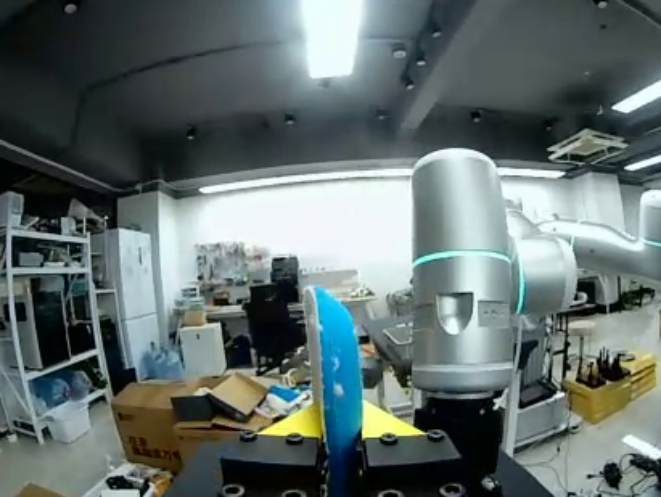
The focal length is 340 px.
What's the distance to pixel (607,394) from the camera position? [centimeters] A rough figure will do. 153cm
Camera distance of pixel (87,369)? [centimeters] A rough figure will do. 269cm
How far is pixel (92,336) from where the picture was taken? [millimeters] 2847mm
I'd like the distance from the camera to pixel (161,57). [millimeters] 2695mm
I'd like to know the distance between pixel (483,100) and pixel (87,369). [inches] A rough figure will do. 230in
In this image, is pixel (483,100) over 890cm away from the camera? nope
